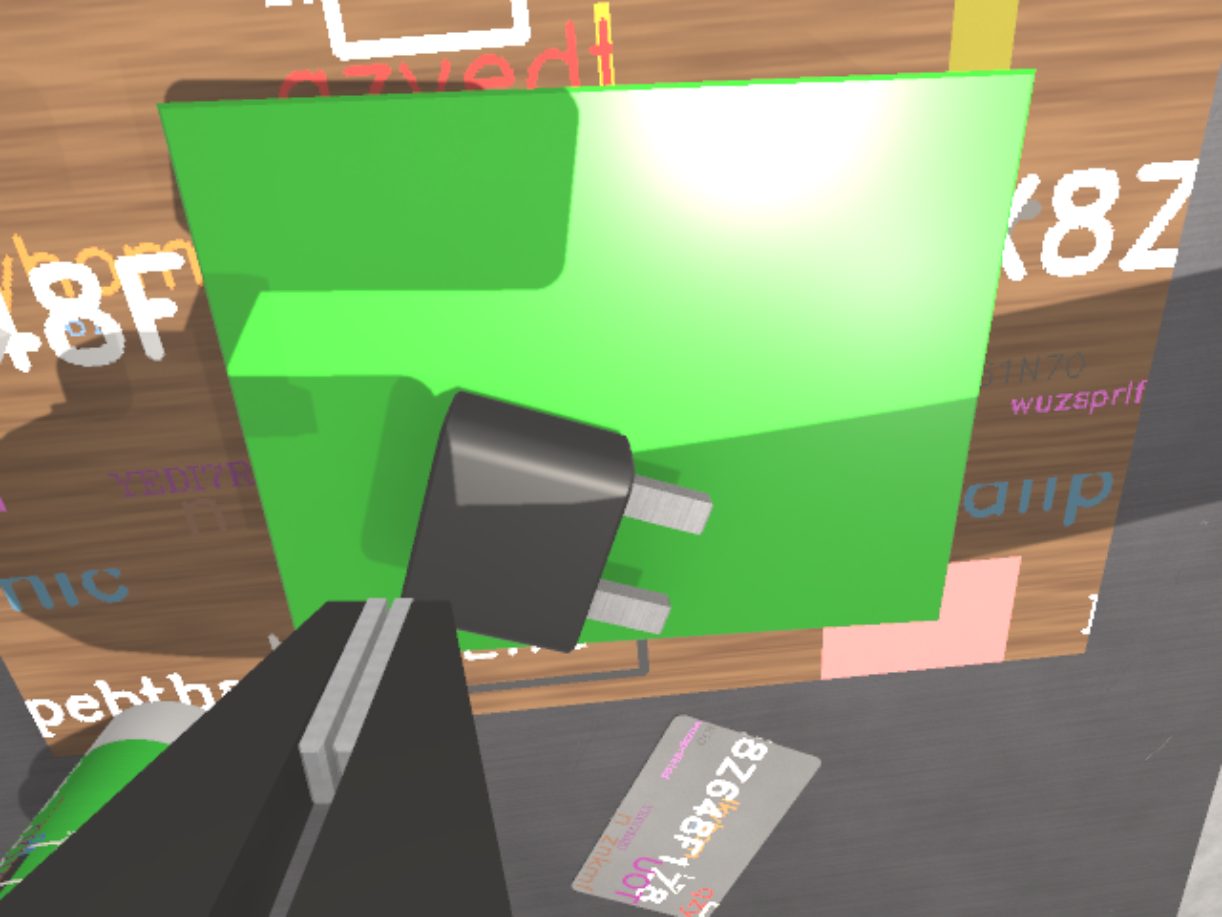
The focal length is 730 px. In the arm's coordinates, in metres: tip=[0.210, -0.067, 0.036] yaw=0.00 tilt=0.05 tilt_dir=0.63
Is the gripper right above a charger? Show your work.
Charger: pixel (535, 524)
Spot straight below the gripper: (440, 495)
Error right in the picture ~ 0.014 m
Error up in the picture ~ -0.006 m
Picture right, in the arm's axes = (cos(yaw), sin(yaw)) = (cos(0.00), sin(0.00)) = (1.000, 0.000)
Picture up, in the arm's axes = (-sin(yaw), cos(yaw)) = (0.000, 1.000)
Move = error right * picture right + error up * picture up = 0.014 * (1.000, 0.000) + (-0.006) * (0.000, 1.000) = (0.014, -0.006) m
Target = tip + move = (0.210, -0.067) + (0.014, -0.006) = (0.224, -0.073) m
Distance to move = sqrt(0.014**2 + (-0.006)**2) = 0.015 m
Lined up (within 0.02 m)? 0.015 < 0.02, so yes
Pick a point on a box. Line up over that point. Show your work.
Box: pixel (627, 308)
Spot straight below the gripper: (440, 495)
Error right in the picture ~ 0.030 m
Error up in the picture ~ 0.024 m
Picture right, in the arm's axes = (cos(yaw), sin(yaw)) = (cos(0.00), sin(0.00)) = (1.000, 0.000)
Picture up, in the arm's axes = (-sin(yaw), cos(yaw)) = (0.000, 1.000)
Move = error right * picture right + error up * picture up = 0.030 * (1.000, 0.000) + 0.024 * (0.000, 1.000) = (0.030, 0.024) m
Target = tip + move = (0.210, -0.067) + (0.030, 0.024) = (0.240, -0.043) m
Distance to move = sqrt(0.030**2 + 0.024**2) = 0.038 m
Lined up before moving (within 0.02 m)? 0.038 >= 0.02, so no
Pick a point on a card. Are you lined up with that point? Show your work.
Card: pixel (694, 818)
Spot straight below the gripper: (440, 495)
Error right in the picture ~ 0.059 m
Error up in the picture ~ -0.159 m
Picture right, in the arm's axes = (cos(yaw), sin(yaw)) = (cos(0.00), sin(0.00)) = (1.000, 0.000)
Picture up, in the arm's axes = (-sin(yaw), cos(yaw)) = (0.000, 1.000)
Move = error right * picture right + error up * picture up = 0.059 * (1.000, 0.000) + (-0.159) * (0.000, 1.000) = (0.059, -0.159) m
Target = tip + move = (0.210, -0.067) + (0.059, -0.159) = (0.269, -0.226) m
Distance to move = sqrt(0.059**2 + (-0.159)**2) = 0.170 m
Lined up (within 0.02 m)? 0.170 >= 0.02, so no
